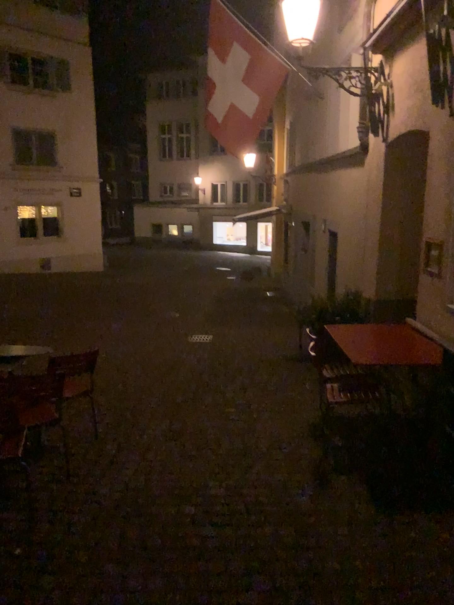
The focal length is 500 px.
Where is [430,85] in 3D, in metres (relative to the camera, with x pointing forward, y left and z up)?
(3.94, -1.60, 1.65)

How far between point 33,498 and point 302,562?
1.63 meters

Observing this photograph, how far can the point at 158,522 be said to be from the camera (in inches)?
110

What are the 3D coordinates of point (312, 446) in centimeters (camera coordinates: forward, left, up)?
(374, -64, -112)

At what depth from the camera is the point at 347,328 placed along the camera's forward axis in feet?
14.9

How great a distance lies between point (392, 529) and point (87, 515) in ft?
5.53

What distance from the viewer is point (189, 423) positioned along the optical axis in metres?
4.30

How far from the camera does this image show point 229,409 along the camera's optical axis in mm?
4637

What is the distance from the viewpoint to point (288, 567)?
7.79ft

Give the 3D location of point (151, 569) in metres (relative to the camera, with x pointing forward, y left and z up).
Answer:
(2.37, 0.35, -1.29)

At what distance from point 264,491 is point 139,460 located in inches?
38.5

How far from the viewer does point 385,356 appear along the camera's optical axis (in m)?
3.84

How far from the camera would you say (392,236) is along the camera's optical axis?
16.0ft

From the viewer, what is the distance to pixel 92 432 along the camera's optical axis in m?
4.10

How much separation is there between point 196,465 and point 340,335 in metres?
1.73

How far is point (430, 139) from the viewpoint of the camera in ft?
14.3

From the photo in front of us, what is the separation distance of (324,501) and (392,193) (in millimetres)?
3056
